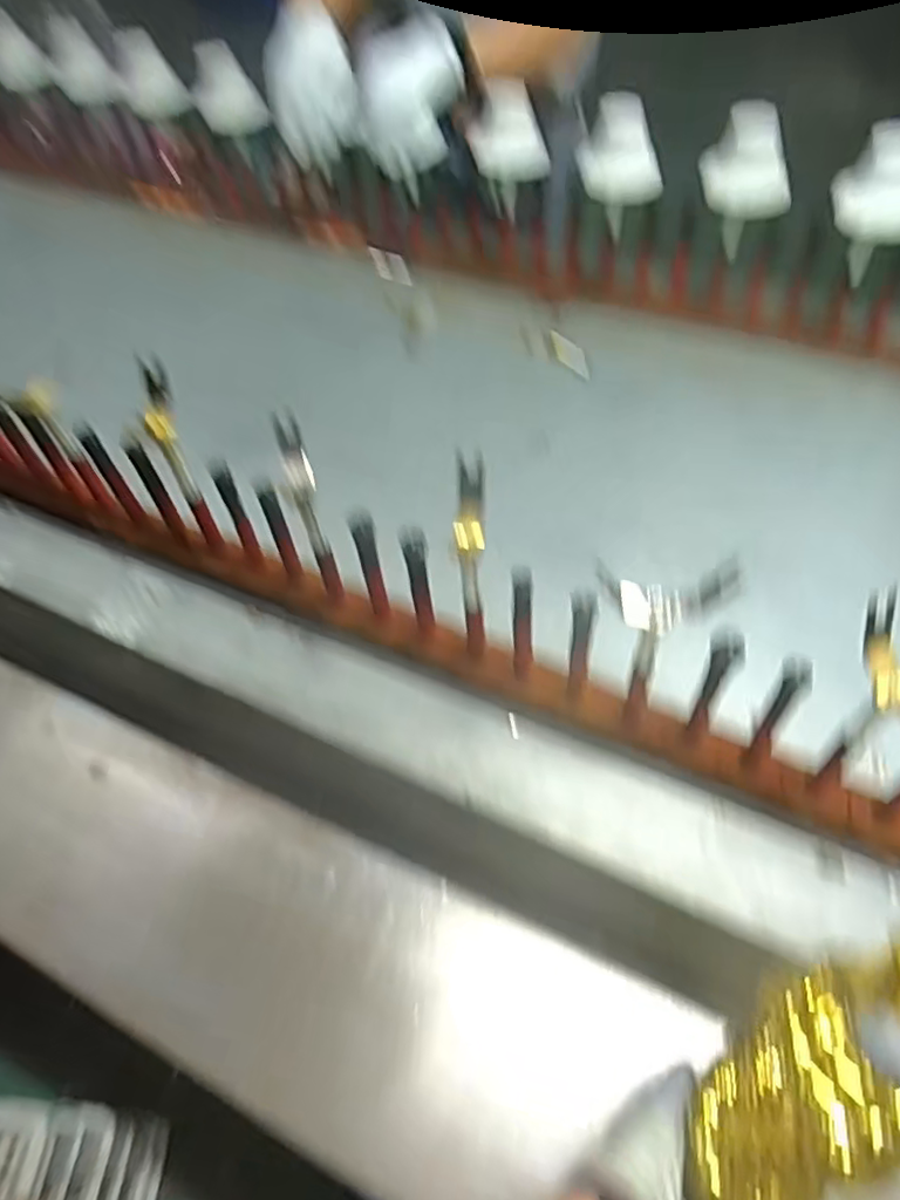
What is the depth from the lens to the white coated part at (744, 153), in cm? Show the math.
Edge pixels: (746, 100), (746, 221)
Actual size across the line of sight ≈ 14.4 cm
Size in pixels = 221 - 100 = 121 px
Focal length ≈ 720 px
Distance from the camera = focal length * actual size / size in pixels = 720 * 14.4 / 121 = 85.7 cm
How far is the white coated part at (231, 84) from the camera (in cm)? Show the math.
Edge pixels: (197, 43), (252, 134)
Actual size across the line of sight ≈ 16.5 cm
Size in pixels = sqrt((252 - 197)^2 + (134 - 43)^2) = 106 px
Distance from the camera = focal length * actual size / size in pixels = 720 * 16.5 / 106 = 112.1 cm
